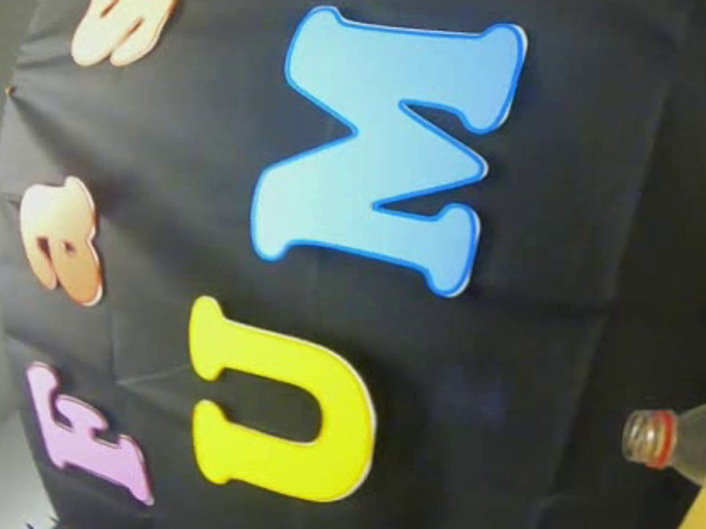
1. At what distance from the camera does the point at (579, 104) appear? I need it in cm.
Roughly 51.5 cm.
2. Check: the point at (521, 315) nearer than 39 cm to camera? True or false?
False.
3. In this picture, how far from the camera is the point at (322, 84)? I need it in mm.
Roughly 633 mm.
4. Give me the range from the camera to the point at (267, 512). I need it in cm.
Roughly 79.1 cm.
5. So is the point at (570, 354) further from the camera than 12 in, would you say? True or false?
True.
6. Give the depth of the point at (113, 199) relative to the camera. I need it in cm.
Roughly 81.2 cm.
